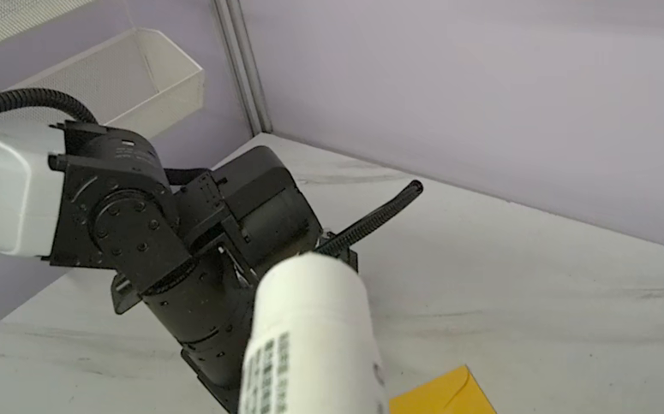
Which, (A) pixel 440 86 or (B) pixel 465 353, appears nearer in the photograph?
(B) pixel 465 353

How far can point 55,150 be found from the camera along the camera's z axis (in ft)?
0.974

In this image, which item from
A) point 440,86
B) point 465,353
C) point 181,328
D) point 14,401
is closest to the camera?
point 181,328

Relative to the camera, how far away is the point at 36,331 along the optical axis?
0.683m

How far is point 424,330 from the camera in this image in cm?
56.0

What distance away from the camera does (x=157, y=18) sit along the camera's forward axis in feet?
2.708

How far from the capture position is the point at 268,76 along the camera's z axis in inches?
36.83

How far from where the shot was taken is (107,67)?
75.8 centimetres

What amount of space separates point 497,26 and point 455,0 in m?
0.054

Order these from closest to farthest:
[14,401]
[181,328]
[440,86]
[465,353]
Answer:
[181,328]
[465,353]
[14,401]
[440,86]

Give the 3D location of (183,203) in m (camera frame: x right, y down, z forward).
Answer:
(-0.093, -0.003, 0.357)

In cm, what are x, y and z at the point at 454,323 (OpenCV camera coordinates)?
(11.5, 10.2, 56.0)

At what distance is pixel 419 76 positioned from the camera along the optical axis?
2.344 ft

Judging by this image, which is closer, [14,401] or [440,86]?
[14,401]

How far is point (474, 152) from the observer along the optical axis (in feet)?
2.356

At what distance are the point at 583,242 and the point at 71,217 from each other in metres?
0.502

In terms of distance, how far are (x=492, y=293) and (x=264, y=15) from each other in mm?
520

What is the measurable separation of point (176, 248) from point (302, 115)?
24.46 inches

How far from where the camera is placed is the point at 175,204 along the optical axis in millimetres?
328

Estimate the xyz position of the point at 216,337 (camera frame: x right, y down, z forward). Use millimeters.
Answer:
(-76, 78, 378)

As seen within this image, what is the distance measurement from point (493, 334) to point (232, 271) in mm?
279

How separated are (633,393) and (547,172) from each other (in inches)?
10.14
